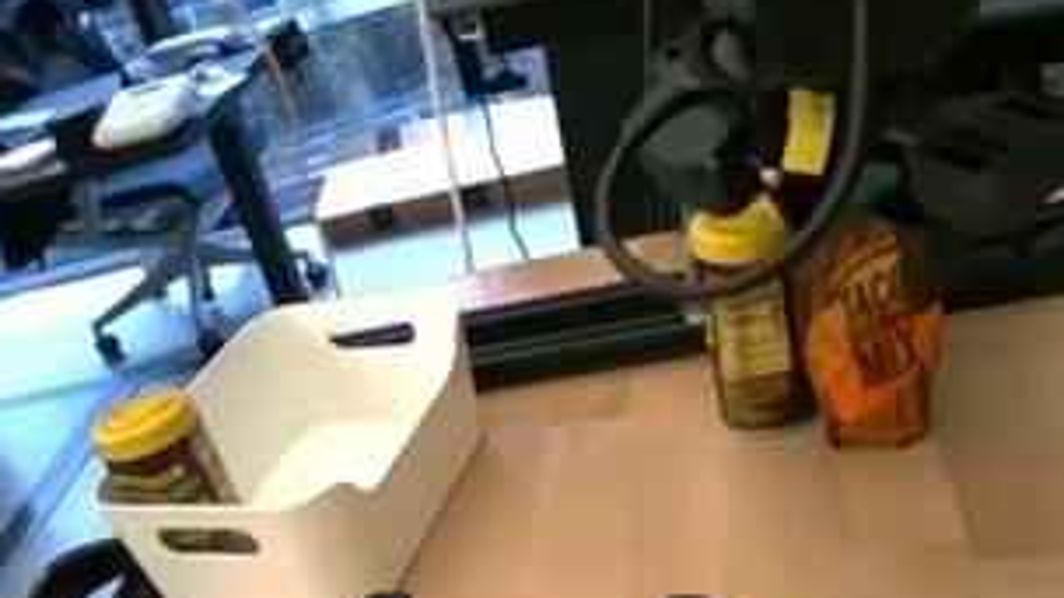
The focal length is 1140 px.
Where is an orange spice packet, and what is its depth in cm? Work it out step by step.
Position in the image: (880, 330)
Edges: (799, 332), (939, 332)
Size in the image = 939 − 799 = 140 px
Actual size ≈ 6.3 cm
Distance from the camera = focal length × actual size ÷ size in the image = 1140 × 6.3 ÷ 140 = 51.3 cm
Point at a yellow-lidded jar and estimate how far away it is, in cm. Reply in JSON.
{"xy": [148, 459], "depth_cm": 52.2}
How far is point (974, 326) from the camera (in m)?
0.583
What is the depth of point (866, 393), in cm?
51.0
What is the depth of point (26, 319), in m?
3.547
